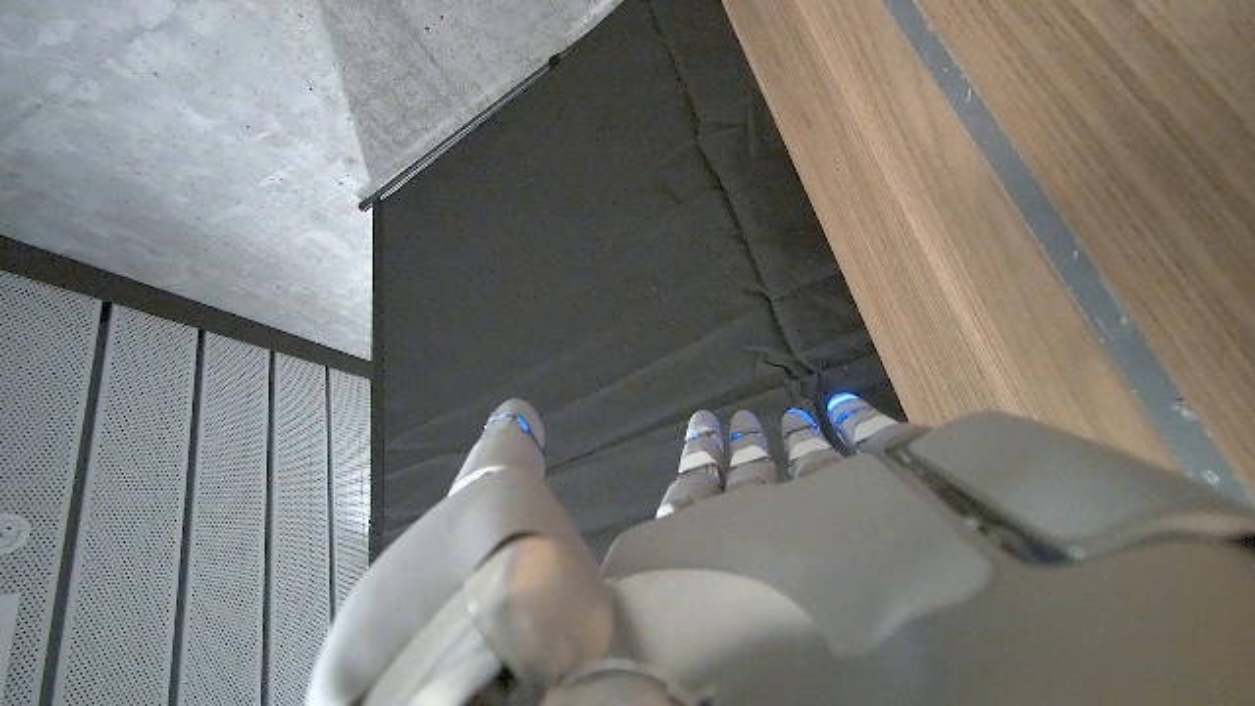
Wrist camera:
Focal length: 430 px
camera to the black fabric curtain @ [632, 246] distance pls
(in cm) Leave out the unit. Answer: 69.8
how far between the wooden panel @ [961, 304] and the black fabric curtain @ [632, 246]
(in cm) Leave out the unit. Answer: 49.4
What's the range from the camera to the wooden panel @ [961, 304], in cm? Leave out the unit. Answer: 27.4
